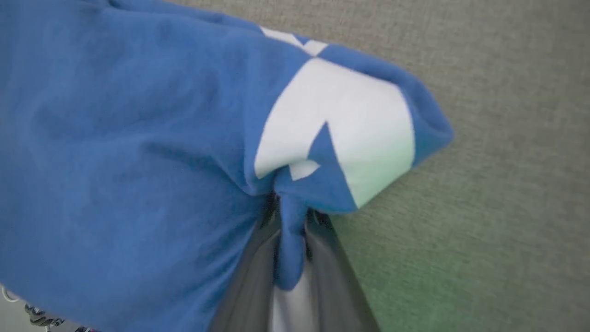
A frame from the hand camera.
In camera coordinates, pixel (368,219) has a depth of 8.4 centimeters.
In this image, the depth of pixel (388,195) is roughly 8.2 centimeters.
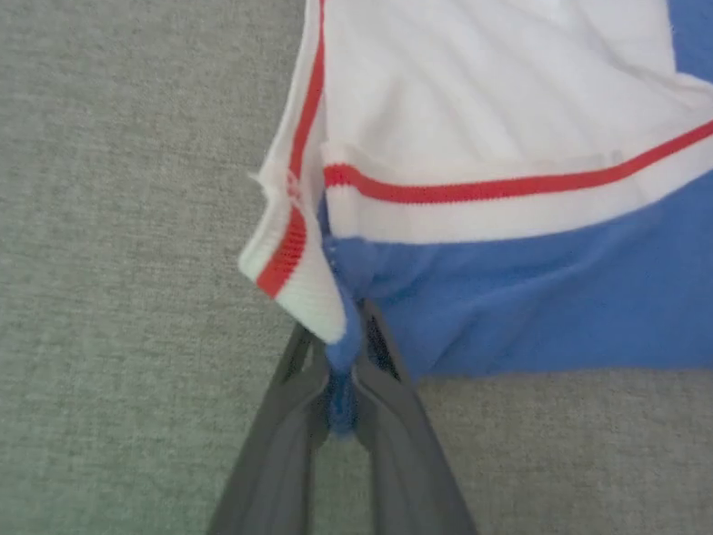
In camera coordinates, pixel (529,493) has a depth of 11.3 centimeters.
In this image, the depth of pixel (581,344) is roughly 12.6 centimeters.
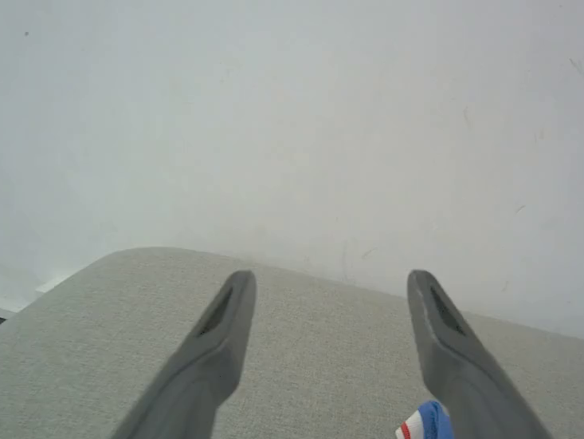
In camera coordinates, pixel (278,350) has a depth of 35.4 centimeters.
In this image, the depth of pixel (215,195) is roughly 64.9 centimeters.
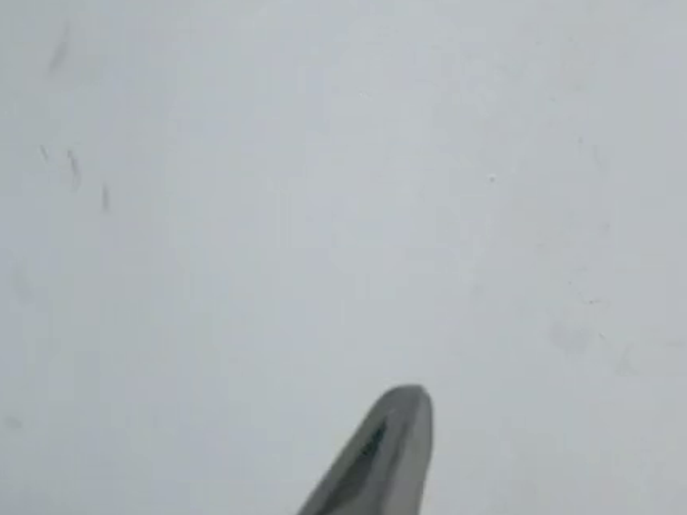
In camera coordinates, pixel (94,8) has a depth of 42.9 centimeters.
In this image, the depth of pixel (176,267) is roughly 47.4 centimeters.
